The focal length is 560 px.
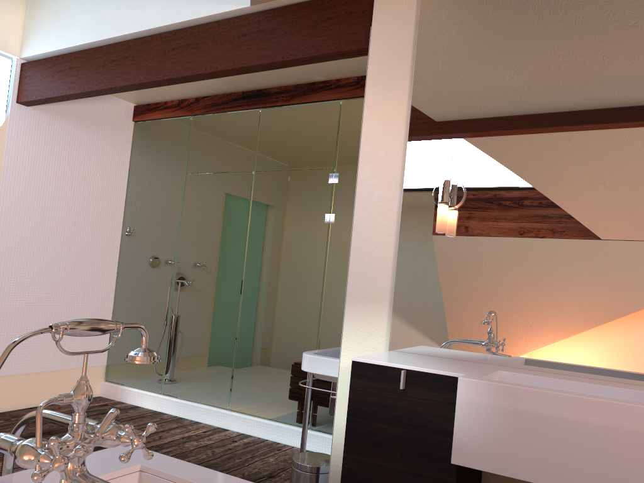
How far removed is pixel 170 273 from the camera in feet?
14.6

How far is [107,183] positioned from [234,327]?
170 cm

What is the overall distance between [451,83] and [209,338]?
2675 mm

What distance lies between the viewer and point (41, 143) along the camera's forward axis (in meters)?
4.12

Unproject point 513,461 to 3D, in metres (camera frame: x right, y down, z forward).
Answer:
(0.57, 0.59, 1.66)

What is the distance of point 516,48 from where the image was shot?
7.25ft

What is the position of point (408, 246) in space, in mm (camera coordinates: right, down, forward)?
(362, -74, 2334)

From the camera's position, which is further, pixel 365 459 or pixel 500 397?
pixel 365 459

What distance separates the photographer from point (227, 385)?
4089 millimetres

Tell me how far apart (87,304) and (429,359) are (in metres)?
3.33

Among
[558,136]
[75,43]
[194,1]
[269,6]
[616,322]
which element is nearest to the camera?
[616,322]

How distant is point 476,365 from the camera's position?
2.09m

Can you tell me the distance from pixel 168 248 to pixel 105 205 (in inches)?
26.9

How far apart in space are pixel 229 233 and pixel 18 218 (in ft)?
4.92

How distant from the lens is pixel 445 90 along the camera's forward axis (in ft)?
7.66

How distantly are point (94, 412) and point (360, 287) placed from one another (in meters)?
2.76

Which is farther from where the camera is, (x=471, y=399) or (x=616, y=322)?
(x=616, y=322)

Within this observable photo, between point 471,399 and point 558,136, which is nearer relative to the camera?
point 471,399

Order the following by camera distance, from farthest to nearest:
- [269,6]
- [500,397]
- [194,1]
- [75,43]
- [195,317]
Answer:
[195,317] > [75,43] > [194,1] > [269,6] > [500,397]

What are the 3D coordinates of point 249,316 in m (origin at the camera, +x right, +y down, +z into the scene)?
(-0.53, 0.38, 4.03)

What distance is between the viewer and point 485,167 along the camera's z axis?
86.9 inches

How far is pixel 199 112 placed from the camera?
4.45 m

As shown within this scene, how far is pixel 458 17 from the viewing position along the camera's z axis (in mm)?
2353
